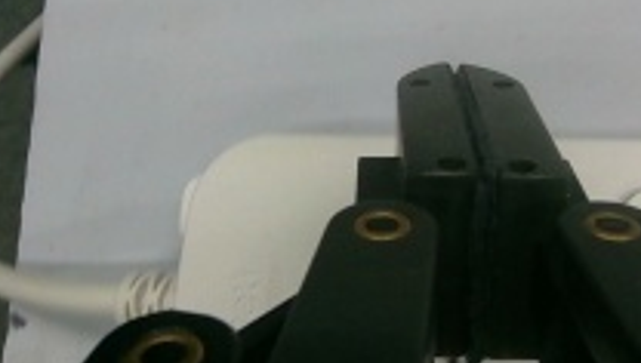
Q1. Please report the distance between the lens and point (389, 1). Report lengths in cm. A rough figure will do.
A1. 17 centimeters.

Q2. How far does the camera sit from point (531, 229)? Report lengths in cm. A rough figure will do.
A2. 8 centimeters.

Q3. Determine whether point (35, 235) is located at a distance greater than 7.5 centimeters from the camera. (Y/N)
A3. Y.

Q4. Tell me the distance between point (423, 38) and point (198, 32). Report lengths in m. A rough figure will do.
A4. 0.06 meters.

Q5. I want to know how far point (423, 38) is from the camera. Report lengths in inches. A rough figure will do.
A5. 7 inches.

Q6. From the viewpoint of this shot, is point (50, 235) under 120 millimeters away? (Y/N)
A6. N.

